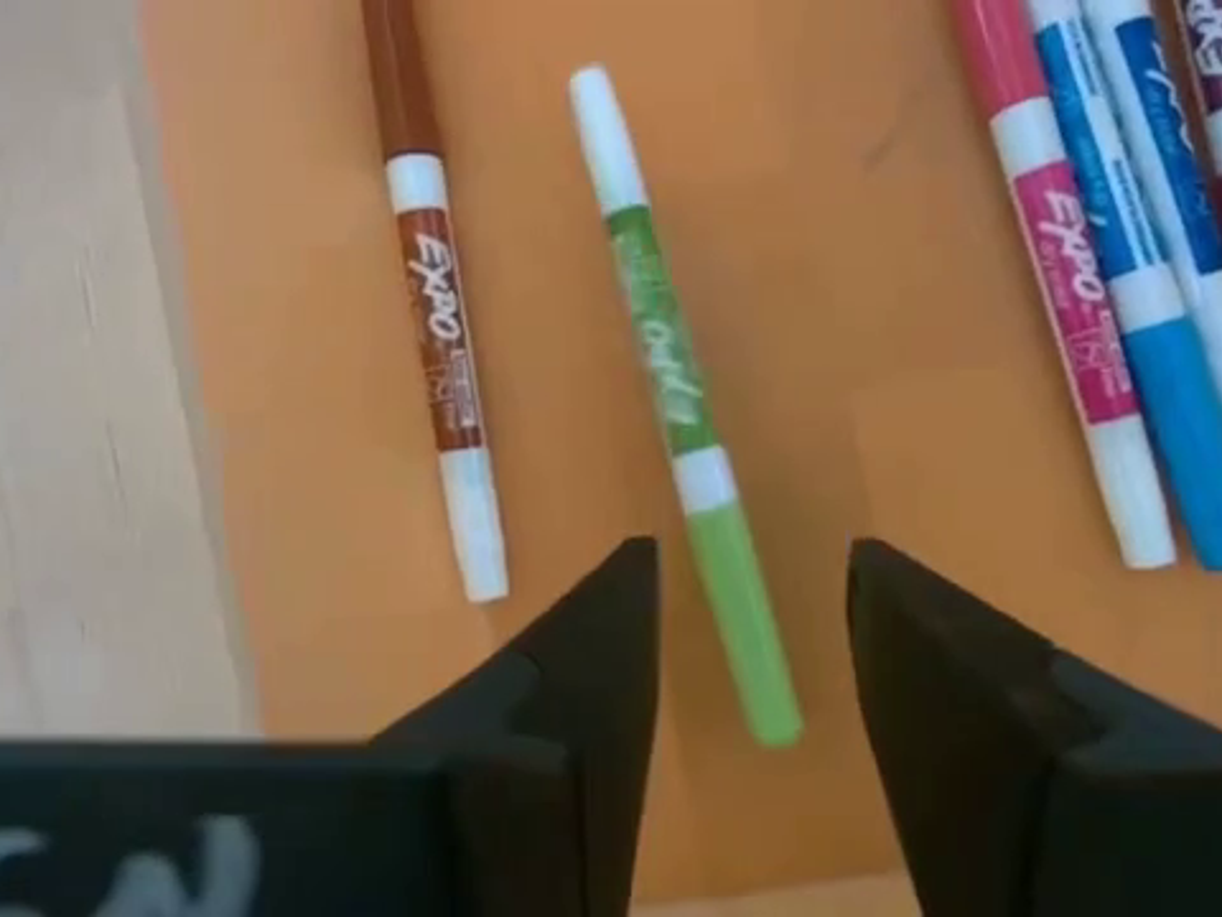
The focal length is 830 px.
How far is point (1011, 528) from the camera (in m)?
0.162
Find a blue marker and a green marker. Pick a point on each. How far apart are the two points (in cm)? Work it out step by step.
Blue marker: pixel (1162, 334), depth ≈ 14.6 cm
Green marker: pixel (709, 495), depth ≈ 15.7 cm
Offset across the image ≈ 8.5 cm
Depth offset = 15.7 - 14.6 = 1.1 cm
Straight-line distance = √(offset across the image² + depth offset²) = √(8.5² + 1.1²) = 8.6 cm
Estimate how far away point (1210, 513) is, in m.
0.146
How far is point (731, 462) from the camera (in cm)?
16.7
